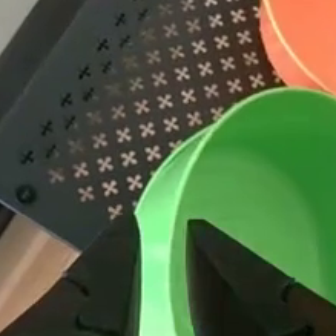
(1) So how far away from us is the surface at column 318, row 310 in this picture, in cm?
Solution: 6.9 centimeters
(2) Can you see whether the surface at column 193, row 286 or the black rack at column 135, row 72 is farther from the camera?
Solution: the black rack at column 135, row 72
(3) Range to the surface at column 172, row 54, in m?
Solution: 0.239 meters
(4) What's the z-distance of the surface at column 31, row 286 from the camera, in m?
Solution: 0.366 meters
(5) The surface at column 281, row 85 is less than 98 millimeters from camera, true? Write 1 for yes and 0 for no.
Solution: 0
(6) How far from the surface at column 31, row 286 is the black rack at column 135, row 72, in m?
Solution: 0.206 meters
